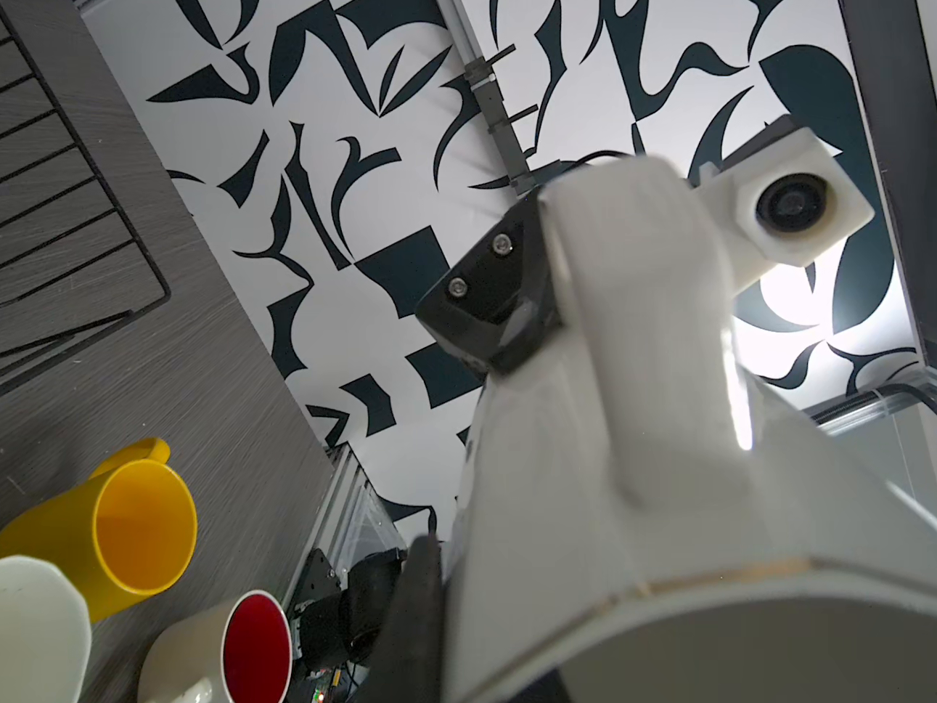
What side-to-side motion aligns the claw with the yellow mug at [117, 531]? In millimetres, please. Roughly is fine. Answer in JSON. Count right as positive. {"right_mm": -252}
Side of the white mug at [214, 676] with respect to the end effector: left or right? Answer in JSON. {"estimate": "left"}
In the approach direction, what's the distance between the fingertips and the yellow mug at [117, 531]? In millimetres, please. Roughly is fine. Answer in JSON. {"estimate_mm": 190}
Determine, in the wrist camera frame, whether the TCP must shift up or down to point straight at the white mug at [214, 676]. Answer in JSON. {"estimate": "down"}
